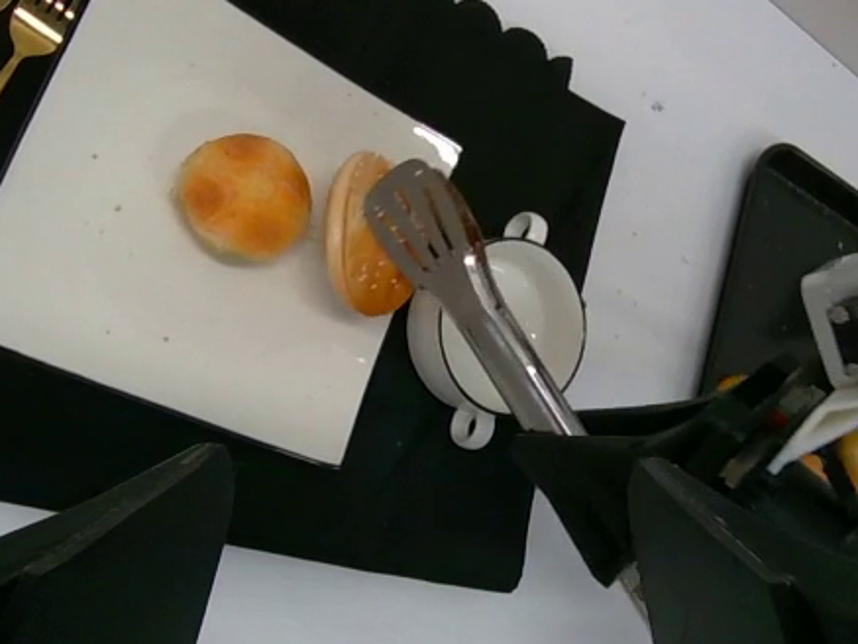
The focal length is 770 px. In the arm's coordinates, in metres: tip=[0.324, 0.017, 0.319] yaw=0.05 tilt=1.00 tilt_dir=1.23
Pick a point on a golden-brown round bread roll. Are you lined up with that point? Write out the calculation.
Golden-brown round bread roll: pixel (244, 195)
Where the gripper would land if lowered vertically: (160, 415)
Gap right in the image: about 0.033 m
Gap up in the image: about 0.112 m
Image right, in the arm's axes = (cos(yaw), sin(yaw)) = (cos(0.05), sin(0.05)) = (0.999, 0.050)
Image up, in the arm's axes = (-sin(yaw), cos(yaw)) = (-0.050, 0.999)
Move = gap right * image right + gap up * image up = 0.033 * (0.999, 0.050) + 0.112 * (-0.050, 0.999) = (0.027, 0.114) m
Goal = tip + move = (0.324, 0.017) + (0.027, 0.114) = (0.351, 0.131) m
Distance to move = sqrt(0.027^2 + 0.114^2) = 0.117 m
Lined up (within 0.02 m)? 0.117 >= 0.02, so no
